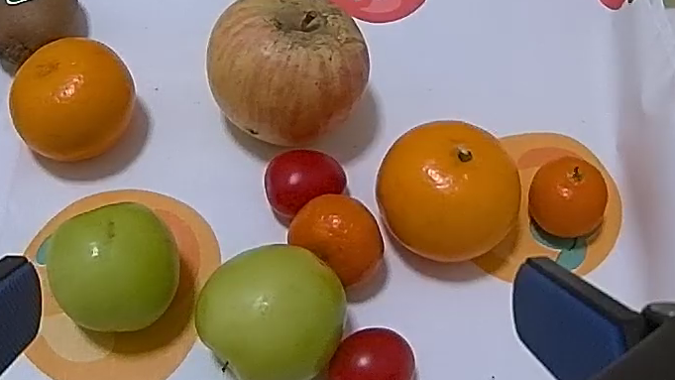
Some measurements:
Trimming a strip off just one side edge, which side, left or right, would you crop to cut out the larger orange located at [448, 190] but keep the small tangerine located at [569, 195]?
left
Tapping the larger orange located at [448, 190] on its right side as the camera sees it: will that move the larger orange located at [448, 190] away from the small tangerine located at [569, 195]?
yes
